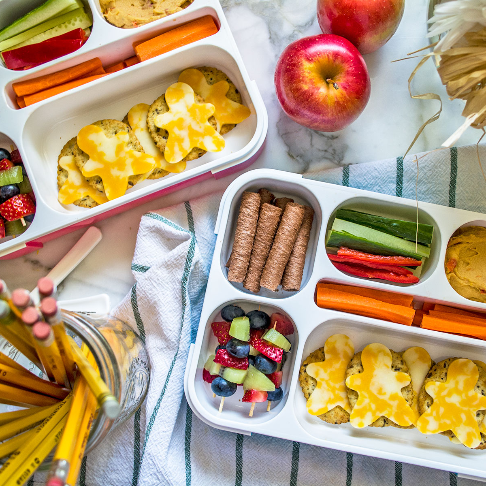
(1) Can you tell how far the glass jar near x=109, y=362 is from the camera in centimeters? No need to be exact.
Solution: Roughly 35 cm.
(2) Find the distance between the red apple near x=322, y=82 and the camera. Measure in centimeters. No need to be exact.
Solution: Roughly 43 cm.
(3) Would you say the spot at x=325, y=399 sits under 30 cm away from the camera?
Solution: No.
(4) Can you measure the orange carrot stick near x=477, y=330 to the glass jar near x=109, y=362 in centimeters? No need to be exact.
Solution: Roughly 24 cm.
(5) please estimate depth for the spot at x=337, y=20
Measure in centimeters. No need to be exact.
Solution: Roughly 44 cm.
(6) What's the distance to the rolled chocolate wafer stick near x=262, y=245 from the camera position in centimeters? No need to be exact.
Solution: Roughly 45 cm.
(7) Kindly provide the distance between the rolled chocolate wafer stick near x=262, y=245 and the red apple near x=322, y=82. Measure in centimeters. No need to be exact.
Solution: Roughly 12 cm.
